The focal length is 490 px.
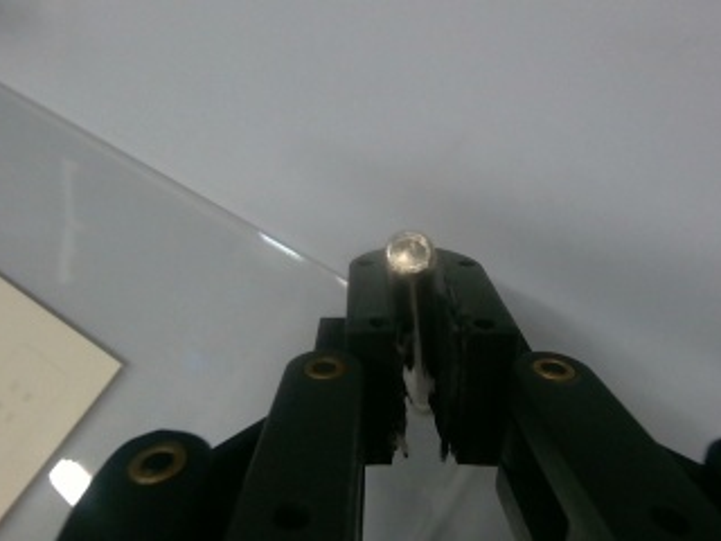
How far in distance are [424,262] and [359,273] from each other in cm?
1.3

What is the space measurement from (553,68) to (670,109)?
3.9 centimetres

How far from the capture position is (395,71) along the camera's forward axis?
0.588 ft

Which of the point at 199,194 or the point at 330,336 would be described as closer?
the point at 330,336

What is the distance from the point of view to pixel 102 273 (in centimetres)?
15.6

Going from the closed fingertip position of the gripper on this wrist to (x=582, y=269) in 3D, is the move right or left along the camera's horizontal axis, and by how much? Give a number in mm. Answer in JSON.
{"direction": "right", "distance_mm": 50}

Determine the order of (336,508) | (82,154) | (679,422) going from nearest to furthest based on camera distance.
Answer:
1. (336,508)
2. (679,422)
3. (82,154)

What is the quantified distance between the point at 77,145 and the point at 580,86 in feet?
0.61

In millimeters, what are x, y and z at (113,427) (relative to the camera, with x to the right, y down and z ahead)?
(-66, 42, 130)

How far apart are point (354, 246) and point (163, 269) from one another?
61 mm

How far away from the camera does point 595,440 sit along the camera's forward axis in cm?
5.7

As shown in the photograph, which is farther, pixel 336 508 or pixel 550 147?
pixel 550 147

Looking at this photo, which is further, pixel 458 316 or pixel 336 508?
pixel 458 316

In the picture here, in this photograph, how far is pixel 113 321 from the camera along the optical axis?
0.481 feet

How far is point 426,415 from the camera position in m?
0.10

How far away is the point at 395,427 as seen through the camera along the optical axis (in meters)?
0.08

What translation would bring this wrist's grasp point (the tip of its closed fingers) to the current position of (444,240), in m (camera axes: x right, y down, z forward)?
(0.015, -0.015, 0.028)

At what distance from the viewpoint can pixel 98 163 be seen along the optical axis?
0.18m

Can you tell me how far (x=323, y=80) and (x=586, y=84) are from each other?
0.09 meters

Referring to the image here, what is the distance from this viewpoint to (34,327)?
0.493ft

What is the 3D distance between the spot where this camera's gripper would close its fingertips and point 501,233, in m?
0.04

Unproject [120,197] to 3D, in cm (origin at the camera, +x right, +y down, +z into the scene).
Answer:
(-8.4, -2.6, 17.2)

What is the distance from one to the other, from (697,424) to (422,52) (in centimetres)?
14.6

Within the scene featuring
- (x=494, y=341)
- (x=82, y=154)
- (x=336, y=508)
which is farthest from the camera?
(x=82, y=154)

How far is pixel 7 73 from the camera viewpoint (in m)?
0.22

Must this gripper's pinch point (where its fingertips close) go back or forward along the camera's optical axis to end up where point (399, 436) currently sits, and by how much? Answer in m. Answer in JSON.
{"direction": "back", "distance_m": 0.030}

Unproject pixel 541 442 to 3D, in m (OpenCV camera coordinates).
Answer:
(0.023, 0.022, 0.061)
